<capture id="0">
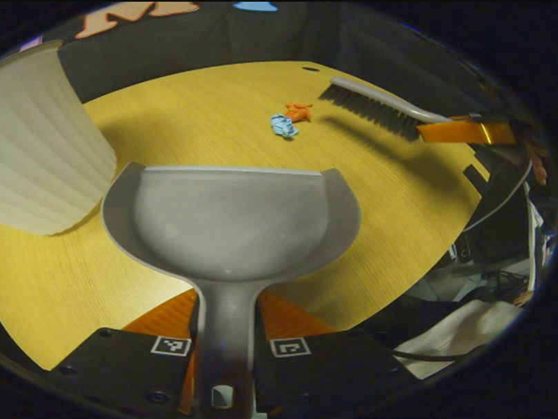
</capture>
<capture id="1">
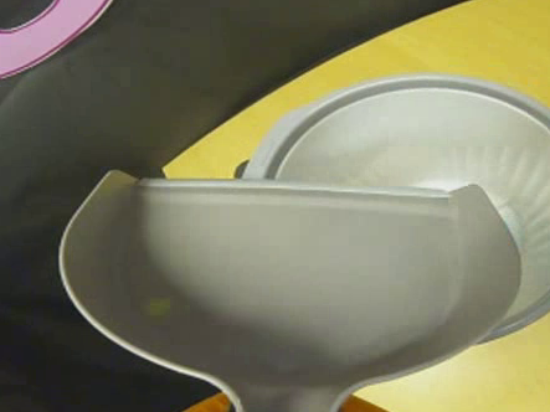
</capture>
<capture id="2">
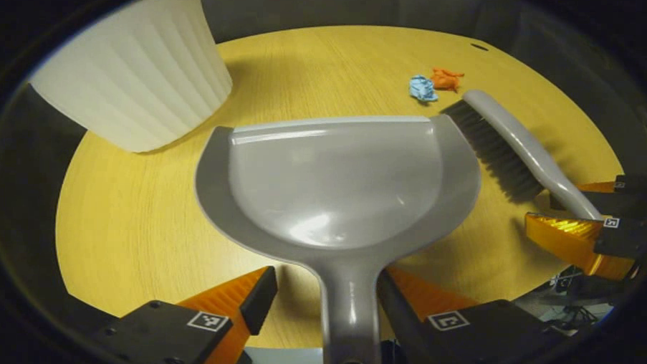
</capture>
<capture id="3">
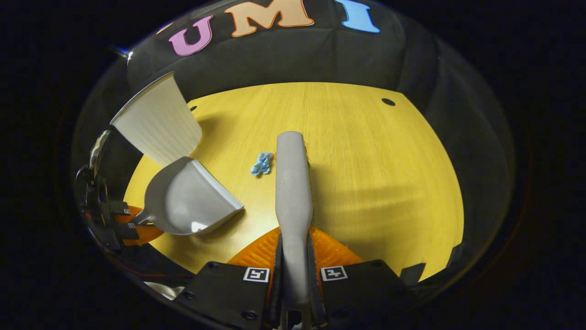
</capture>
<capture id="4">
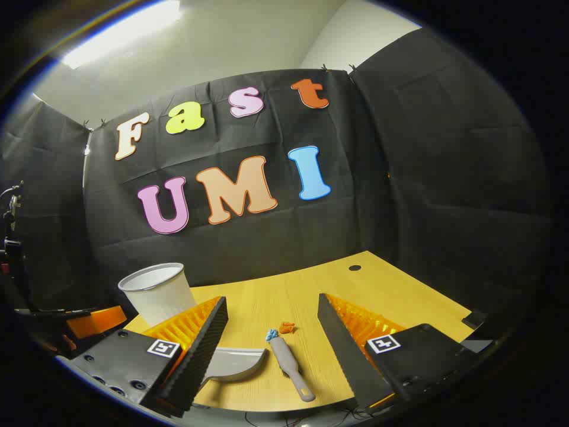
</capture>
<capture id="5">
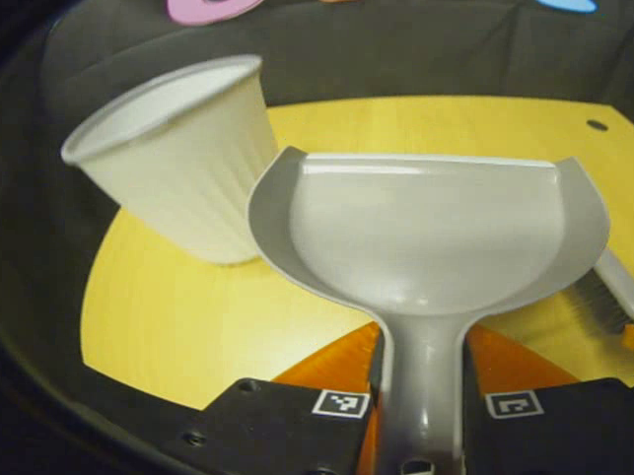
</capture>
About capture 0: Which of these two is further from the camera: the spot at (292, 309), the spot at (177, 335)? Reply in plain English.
Of the spot at (292, 309) and the spot at (177, 335), the one farther from the camera is the spot at (292, 309).

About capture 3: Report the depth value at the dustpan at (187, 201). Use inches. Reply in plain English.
The depth of the dustpan at (187, 201) is 9 inches.

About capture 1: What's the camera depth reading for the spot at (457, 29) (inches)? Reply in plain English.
From the lens, the spot at (457, 29) is about 20 inches away.

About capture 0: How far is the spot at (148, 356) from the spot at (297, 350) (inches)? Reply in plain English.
The direct distance between the spot at (148, 356) and the spot at (297, 350) works out to 2 inches.

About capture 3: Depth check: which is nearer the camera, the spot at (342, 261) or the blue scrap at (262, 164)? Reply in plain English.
Comparing the spot at (342, 261) and the blue scrap at (262, 164), the smaller distance from the camera belongs to the spot at (342, 261).

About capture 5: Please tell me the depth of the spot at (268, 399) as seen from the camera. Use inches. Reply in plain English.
The depth of the spot at (268, 399) is 3 inches.

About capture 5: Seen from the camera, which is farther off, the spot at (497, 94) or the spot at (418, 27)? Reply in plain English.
Comparing the spot at (418, 27) and the spot at (497, 94), the more distant object is the spot at (497, 94).

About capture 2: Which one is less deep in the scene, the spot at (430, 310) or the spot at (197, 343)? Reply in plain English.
Checking the spot at (430, 310) against the spot at (197, 343), the one with less depth is the spot at (197, 343).

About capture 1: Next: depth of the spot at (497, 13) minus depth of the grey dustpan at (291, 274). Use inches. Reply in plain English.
The extra depth of the spot at (497, 13) over the grey dustpan at (291, 274) is 12 inches.

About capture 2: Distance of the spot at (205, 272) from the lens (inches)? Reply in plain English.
Measured from the camera, the spot at (205, 272) is 6 inches away.

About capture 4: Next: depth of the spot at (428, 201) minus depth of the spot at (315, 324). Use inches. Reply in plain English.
Subtracting the depth of the spot at (315, 324) from that of the spot at (428, 201) gives 10 inches.

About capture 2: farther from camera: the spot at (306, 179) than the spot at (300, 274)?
yes

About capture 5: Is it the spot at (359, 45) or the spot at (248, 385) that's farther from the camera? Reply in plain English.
When the spot at (359, 45) and the spot at (248, 385) are compared by camera distance, the farther is the spot at (359, 45).

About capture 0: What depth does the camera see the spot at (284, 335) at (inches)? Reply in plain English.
Along the camera's viewing axis, the spot at (284, 335) is 3 inches out.

